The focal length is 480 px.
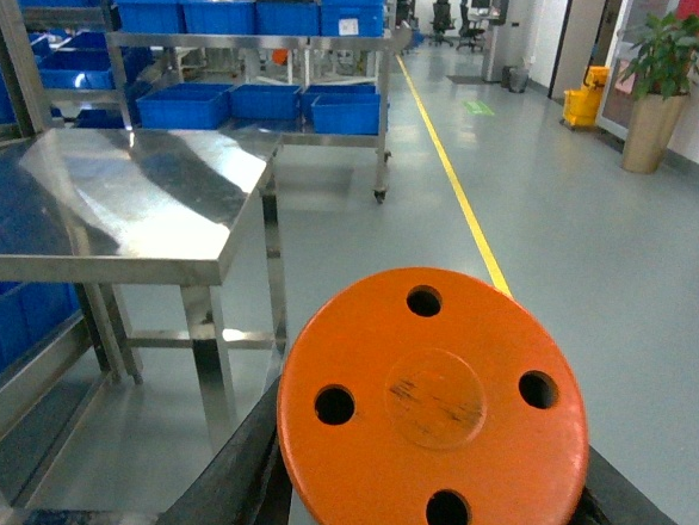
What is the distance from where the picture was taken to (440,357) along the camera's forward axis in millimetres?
68

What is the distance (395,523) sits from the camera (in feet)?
0.196

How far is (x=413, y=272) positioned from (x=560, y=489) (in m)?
0.036

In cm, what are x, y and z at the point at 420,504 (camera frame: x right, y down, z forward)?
(0.9, 3.1, 6.1)

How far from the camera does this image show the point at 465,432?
65 mm

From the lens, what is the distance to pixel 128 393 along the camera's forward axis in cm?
143.6

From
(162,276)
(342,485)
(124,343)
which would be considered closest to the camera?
(342,485)

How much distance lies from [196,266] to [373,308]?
0.551 m

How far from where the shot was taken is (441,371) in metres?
0.068

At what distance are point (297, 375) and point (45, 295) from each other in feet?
4.702

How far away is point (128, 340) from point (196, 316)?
87.5 cm

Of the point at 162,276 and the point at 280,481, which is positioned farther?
the point at 162,276

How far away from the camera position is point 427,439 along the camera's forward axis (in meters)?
0.065

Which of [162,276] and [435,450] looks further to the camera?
[162,276]

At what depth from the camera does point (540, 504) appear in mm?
61

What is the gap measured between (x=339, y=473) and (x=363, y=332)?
0.064 feet

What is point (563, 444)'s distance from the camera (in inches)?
2.54

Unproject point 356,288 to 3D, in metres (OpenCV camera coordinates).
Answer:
(0.001, 0.004, 0.075)

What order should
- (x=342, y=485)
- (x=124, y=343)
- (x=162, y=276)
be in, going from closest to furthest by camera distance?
(x=342, y=485) < (x=162, y=276) < (x=124, y=343)

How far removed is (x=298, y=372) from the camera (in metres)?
0.068

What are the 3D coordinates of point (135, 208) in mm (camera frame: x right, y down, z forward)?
(-325, -82, 725)

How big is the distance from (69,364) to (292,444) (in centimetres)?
144.8

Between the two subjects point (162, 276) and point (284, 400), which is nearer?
point (284, 400)
